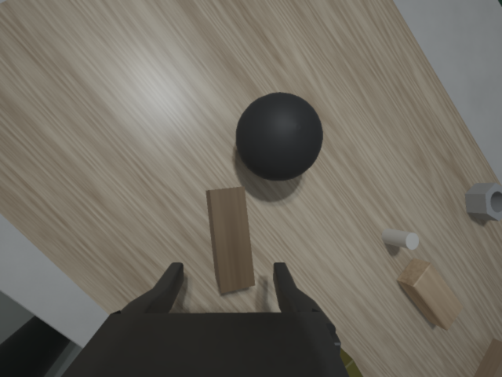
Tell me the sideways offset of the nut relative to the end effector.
right by 28.1 cm
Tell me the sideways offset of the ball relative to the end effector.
right by 3.3 cm
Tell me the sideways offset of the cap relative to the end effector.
right by 16.1 cm
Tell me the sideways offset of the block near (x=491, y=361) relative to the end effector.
right by 30.4 cm
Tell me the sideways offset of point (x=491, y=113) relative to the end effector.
right by 32.5 cm
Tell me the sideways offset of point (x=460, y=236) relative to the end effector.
right by 26.7 cm
